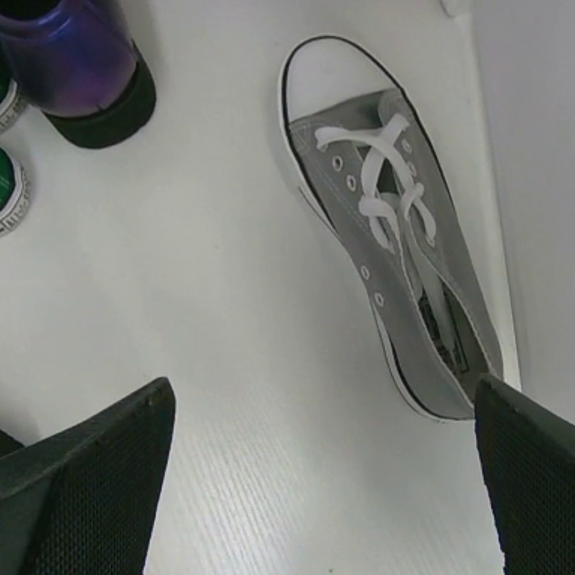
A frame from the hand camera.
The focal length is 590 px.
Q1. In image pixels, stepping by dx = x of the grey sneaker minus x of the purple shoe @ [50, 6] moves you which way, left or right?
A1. right

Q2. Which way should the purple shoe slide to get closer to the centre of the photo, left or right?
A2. right

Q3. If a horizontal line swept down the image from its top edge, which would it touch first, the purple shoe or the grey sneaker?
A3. the purple shoe

